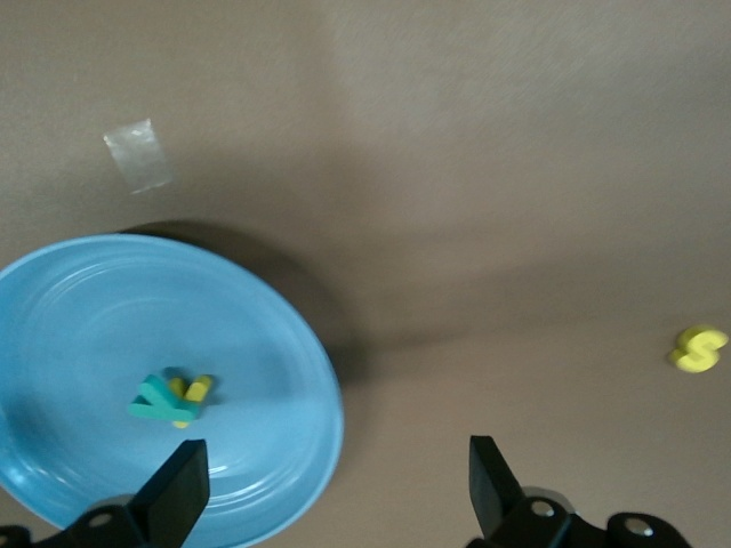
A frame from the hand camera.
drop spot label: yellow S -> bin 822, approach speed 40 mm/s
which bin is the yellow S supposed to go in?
The yellow S goes in bin 822.
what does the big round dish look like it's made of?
Smooth, shiny plastic
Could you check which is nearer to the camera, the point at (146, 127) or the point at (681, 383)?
point at (146, 127)
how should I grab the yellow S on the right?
Come straight down over it and pinch it gently across its sides.
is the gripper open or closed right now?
Open, jaws apart
